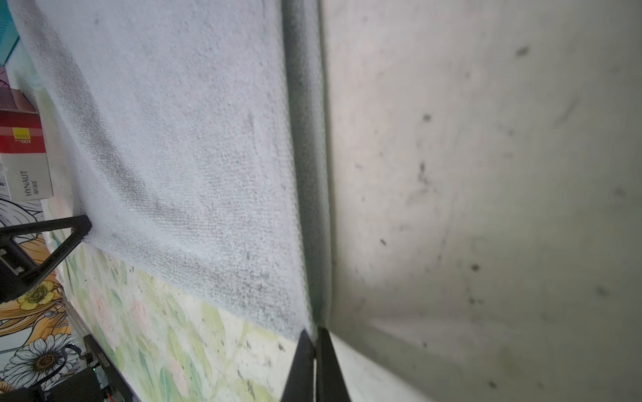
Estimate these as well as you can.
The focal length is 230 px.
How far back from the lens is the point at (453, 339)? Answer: 7.5 centimeters
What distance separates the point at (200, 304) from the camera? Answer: 16.3 centimeters
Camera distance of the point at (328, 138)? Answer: 8.3 centimeters
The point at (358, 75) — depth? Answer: 7.4 centimeters
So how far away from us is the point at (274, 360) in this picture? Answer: 13.0 centimeters
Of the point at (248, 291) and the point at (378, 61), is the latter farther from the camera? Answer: No
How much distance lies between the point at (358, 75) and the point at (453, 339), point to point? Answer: 8.8 centimeters
